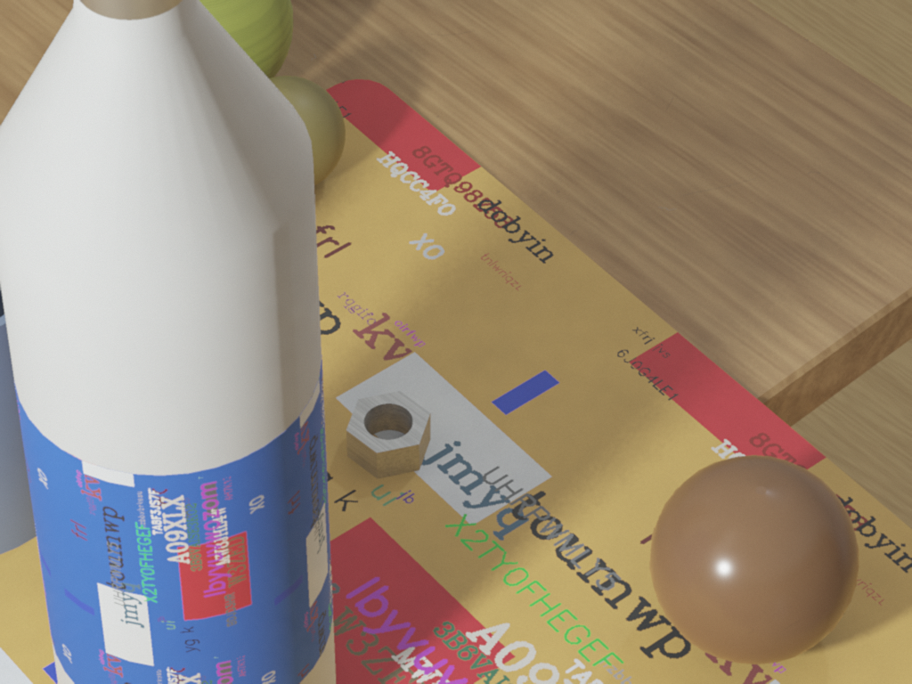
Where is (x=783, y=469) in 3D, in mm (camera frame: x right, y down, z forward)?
(103, 40, 1020)

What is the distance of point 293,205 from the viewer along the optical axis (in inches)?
33.79

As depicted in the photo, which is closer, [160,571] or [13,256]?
[13,256]

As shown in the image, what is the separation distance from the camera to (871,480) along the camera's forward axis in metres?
2.347

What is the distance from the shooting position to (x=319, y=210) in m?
1.194

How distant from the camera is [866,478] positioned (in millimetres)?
2348

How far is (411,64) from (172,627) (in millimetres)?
368

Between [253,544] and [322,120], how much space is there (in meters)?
0.282

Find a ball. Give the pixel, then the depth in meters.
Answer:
[754, 559], 1.001 meters

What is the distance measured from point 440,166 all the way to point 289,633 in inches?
11.38

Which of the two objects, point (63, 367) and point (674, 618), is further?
point (674, 618)

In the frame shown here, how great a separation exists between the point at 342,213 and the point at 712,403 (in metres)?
0.162

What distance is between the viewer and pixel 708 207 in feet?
3.928

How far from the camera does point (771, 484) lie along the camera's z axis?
1.012 meters

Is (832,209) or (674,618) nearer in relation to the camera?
(674,618)

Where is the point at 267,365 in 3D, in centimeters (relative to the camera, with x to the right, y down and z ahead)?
(-5.1, 0.6, 88.4)

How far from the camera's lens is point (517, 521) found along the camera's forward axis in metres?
1.089

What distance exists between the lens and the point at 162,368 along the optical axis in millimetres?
866
